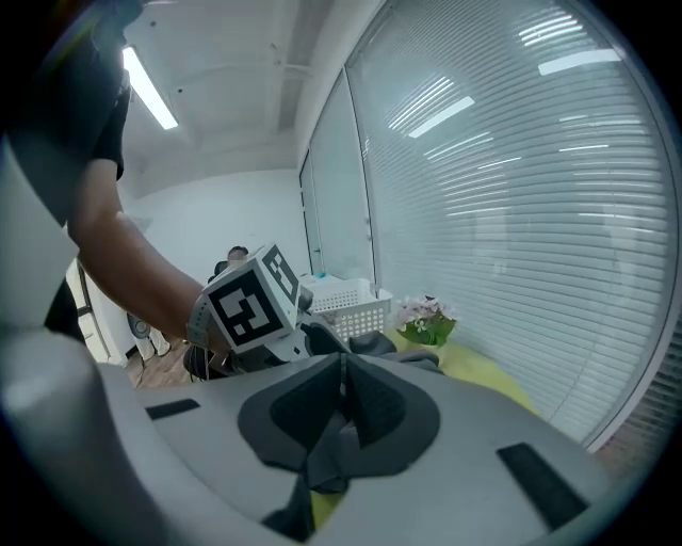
Query: Is the camera closer to the point at (230, 235) than to the point at (311, 187)?
Result: no
Query: Compute the depth of the point at (270, 277) in camera coordinates. Answer in cm. Just the number.
Result: 12
Query: which is deeper the point at (417, 223) or the point at (256, 187)
Result: point at (256, 187)
Query: Does the point at (263, 270) appear closer to the camera than the point at (254, 202) in this picture?
Result: yes
